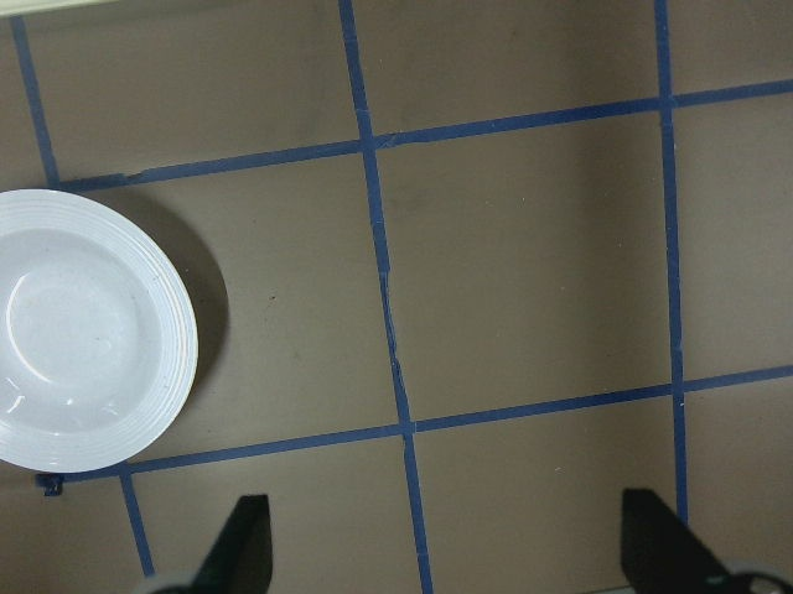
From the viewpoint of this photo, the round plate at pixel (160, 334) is four hundred forty-five millimetres away.
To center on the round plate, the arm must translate left.
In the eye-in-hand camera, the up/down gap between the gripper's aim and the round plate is two millimetres up.
